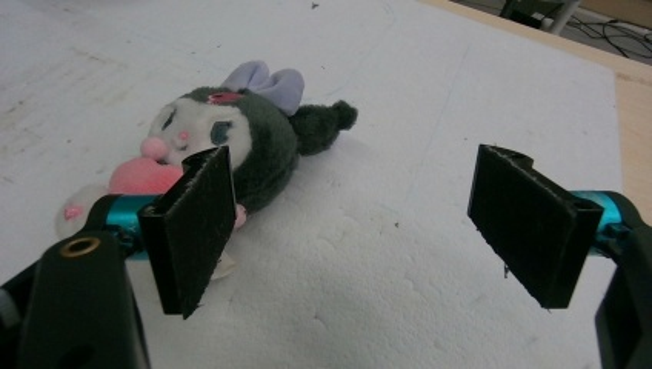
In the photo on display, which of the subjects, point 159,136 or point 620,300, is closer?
point 620,300

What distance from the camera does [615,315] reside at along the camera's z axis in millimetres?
66

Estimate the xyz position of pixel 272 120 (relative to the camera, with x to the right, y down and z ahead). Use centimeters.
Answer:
(-2.3, -2.7, 14.5)

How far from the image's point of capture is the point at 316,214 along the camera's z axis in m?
0.176

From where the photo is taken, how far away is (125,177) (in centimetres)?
12.0

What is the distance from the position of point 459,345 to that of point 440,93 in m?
0.176

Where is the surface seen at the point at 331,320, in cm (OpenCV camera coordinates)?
(0.3, 5.9, 14.5)

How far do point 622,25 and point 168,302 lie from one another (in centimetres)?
249.6

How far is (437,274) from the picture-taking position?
16.2 centimetres

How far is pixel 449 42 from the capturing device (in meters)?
0.294

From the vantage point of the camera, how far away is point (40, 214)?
0.160 meters

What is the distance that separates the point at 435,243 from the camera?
0.172m

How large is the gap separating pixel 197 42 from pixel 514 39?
28.1 cm

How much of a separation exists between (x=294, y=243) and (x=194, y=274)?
0.088m

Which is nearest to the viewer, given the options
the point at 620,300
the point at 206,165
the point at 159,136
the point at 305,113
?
the point at 620,300

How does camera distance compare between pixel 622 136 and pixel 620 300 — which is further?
pixel 622 136

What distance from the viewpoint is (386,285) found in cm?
15.6
